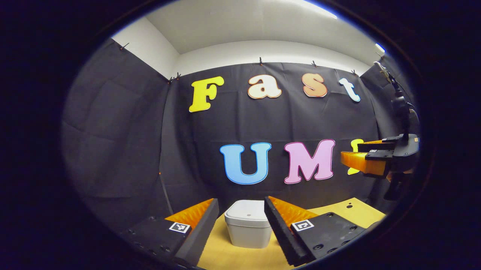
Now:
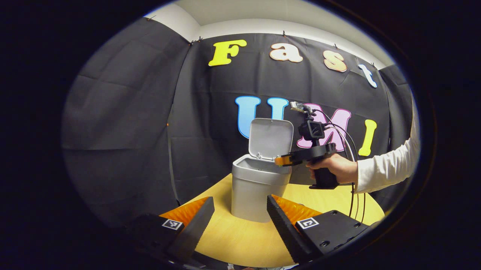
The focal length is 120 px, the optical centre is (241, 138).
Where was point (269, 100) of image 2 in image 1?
[252, 146]
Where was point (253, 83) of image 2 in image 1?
[235, 129]
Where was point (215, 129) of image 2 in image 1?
[205, 175]
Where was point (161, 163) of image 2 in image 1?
[160, 208]
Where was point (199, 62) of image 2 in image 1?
[180, 105]
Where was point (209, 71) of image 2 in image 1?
[190, 118]
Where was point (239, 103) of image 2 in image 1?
[223, 152]
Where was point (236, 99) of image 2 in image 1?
[221, 149]
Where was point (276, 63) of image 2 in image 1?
[255, 103]
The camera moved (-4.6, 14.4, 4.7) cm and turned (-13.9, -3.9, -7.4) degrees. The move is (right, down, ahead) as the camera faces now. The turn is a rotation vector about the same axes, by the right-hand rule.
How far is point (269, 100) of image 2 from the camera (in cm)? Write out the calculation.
Match in image 1: (252, 146)
Lens distortion: too large to triangulate
Depth ≈ 68.3 cm
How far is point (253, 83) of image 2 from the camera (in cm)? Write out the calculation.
Match in image 1: (235, 129)
Lens distortion: too large to triangulate
Depth ≈ 69.0 cm
